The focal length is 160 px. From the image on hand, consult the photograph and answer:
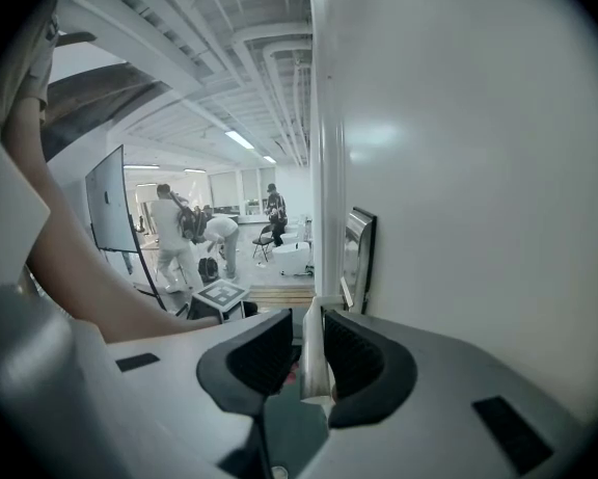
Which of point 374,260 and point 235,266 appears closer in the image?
point 374,260

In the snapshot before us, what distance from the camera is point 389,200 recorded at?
0.349 feet

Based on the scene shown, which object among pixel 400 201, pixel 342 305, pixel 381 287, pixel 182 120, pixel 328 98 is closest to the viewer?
pixel 400 201

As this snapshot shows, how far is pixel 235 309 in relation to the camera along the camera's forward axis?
0.190 metres

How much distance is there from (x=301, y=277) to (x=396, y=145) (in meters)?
2.711

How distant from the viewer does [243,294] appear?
21.8 cm

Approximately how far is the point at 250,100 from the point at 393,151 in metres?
2.642

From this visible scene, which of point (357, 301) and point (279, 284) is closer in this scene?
point (357, 301)

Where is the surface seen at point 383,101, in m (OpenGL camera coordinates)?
(0.066, 0.108, -0.088)

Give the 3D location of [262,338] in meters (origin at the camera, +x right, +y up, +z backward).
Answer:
(-0.019, -0.052, -0.074)

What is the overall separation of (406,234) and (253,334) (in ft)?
0.348

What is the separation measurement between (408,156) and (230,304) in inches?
9.32

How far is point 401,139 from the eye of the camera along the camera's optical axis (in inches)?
3.17

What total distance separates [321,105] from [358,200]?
238mm

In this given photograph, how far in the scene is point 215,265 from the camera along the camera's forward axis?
8.472 ft

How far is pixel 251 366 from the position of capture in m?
0.065

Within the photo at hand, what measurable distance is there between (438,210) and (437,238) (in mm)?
13

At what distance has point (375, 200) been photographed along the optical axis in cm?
13.2

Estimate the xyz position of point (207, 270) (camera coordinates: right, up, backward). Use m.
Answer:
(-1.569, -0.540, -2.464)

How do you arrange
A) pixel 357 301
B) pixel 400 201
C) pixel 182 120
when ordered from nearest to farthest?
pixel 400 201, pixel 357 301, pixel 182 120

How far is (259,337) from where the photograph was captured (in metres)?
0.072

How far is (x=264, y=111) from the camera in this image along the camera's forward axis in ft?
6.924
